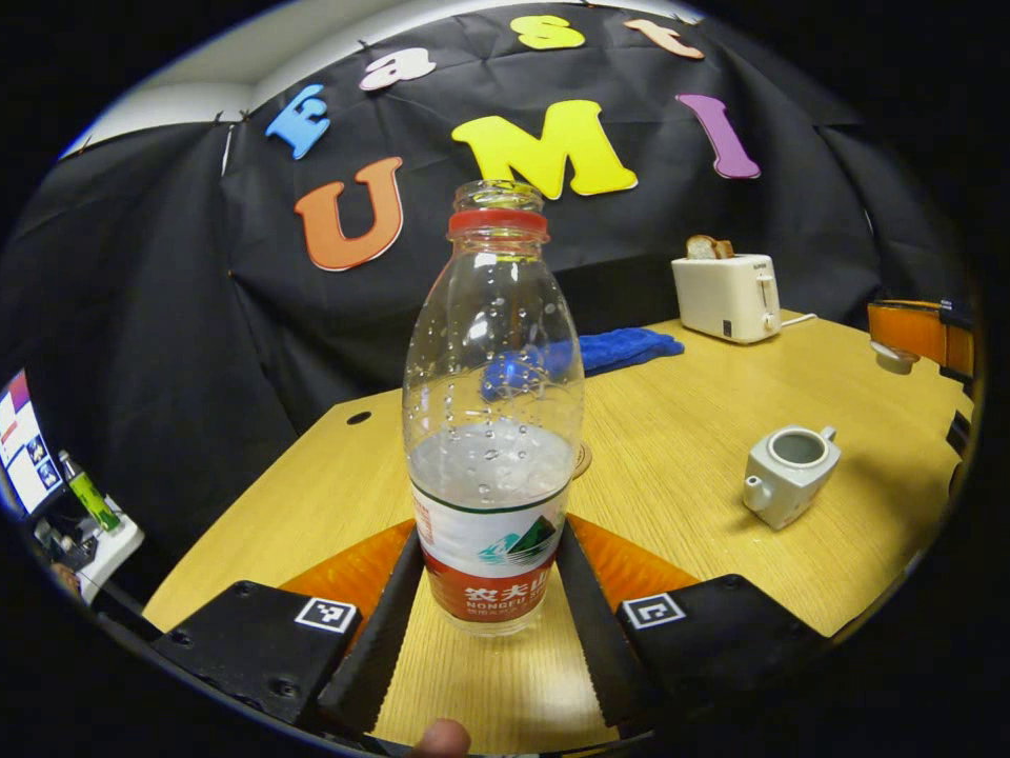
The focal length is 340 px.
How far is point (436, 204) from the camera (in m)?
0.592
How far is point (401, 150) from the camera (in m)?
0.552
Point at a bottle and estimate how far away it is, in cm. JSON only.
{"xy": [492, 382], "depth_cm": 8.7}
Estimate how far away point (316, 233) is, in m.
0.632
